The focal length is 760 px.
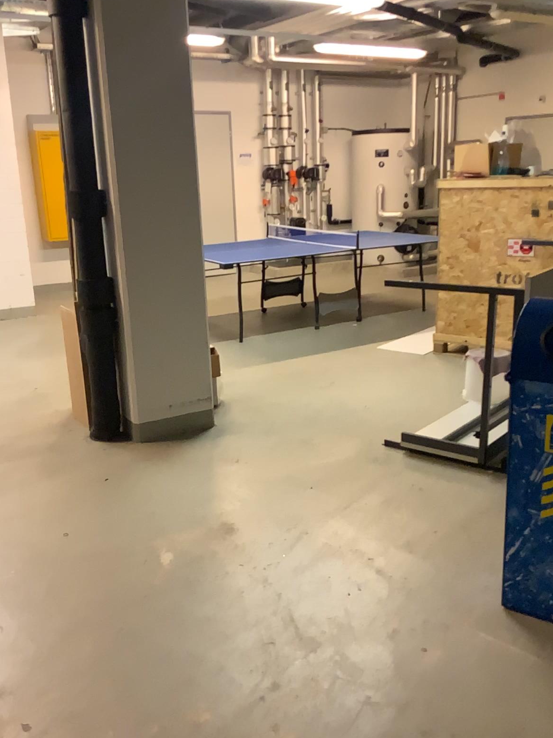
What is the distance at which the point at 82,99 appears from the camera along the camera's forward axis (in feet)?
13.2

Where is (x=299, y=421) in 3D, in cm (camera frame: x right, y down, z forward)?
(14, 31, 455)

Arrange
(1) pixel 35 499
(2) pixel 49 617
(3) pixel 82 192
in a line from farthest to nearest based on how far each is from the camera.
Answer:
(3) pixel 82 192
(1) pixel 35 499
(2) pixel 49 617

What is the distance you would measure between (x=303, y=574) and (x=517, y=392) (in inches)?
42.7

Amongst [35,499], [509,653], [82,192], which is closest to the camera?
[509,653]

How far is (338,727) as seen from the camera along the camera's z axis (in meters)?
2.13

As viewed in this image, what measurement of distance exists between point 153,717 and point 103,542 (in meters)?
1.12

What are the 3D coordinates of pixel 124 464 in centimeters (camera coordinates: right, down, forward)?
(-80, 50, 403)

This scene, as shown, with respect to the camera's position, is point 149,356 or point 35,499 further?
point 149,356

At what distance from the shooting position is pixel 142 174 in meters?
4.07

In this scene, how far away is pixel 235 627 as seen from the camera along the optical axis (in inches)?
102

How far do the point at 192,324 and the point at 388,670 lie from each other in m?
2.53

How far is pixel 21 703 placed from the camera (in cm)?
228

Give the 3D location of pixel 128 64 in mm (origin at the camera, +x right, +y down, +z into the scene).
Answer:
(-768, -1580, 3938)

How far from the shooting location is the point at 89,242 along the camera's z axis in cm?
416

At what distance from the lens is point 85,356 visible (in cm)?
435

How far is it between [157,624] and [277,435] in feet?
6.02

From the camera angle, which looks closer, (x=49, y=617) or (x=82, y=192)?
(x=49, y=617)

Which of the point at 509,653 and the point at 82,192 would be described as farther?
the point at 82,192

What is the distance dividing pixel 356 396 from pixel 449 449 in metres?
1.11

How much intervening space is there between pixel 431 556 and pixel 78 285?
2471 mm

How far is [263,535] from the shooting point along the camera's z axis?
323 cm

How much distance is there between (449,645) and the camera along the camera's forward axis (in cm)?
244
